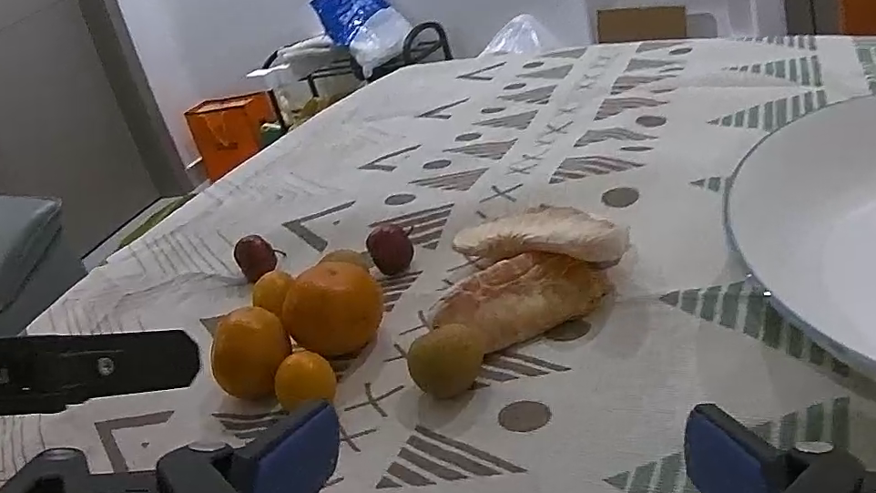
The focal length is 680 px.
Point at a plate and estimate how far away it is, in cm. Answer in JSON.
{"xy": [789, 157], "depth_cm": 27.4}
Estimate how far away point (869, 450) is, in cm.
17.9
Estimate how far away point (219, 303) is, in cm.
35.0
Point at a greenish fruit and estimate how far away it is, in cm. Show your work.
Pixel: (447, 362)
Opposite edges: (409, 375), (482, 351)
Size in the image = √((482 − 409)² + (375 − 351)²) = 77 px
Actual size ≈ 2.8 cm
Depth = focal length × actual size / size in the image = 680 × 2.8 / 77 = 24.7 cm
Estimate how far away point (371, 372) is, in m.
0.273
